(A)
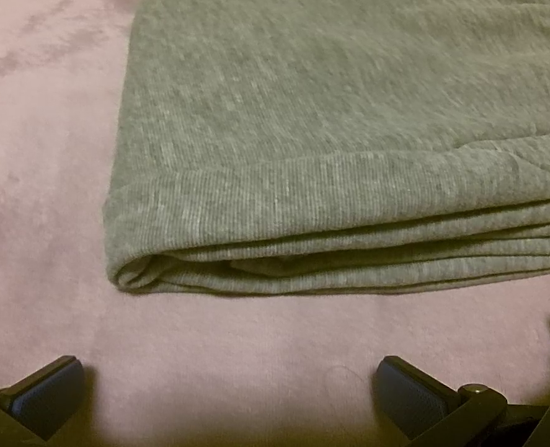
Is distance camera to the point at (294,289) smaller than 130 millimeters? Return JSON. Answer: {"estimate": false}
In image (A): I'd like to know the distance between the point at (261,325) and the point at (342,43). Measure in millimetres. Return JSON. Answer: {"estimate_mm": 140}
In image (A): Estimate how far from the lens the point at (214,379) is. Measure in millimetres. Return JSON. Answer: {"estimate_mm": 158}
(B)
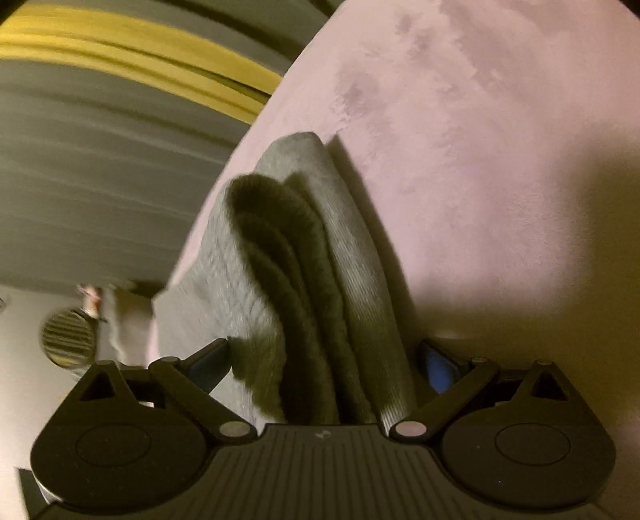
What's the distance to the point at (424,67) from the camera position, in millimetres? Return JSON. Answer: {"estimate_mm": 158}
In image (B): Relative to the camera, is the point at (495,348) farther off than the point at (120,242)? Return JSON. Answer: {"estimate": false}
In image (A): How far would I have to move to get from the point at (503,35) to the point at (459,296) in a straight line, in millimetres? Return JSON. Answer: {"estimate_mm": 171}
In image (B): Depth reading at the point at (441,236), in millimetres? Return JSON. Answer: {"estimate_mm": 143}
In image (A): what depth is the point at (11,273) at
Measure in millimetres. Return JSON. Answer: {"estimate_mm": 173}
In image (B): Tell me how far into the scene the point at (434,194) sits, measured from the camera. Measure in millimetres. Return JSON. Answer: {"estimate_mm": 149}
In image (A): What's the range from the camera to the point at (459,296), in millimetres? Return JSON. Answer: {"estimate_mm": 190}
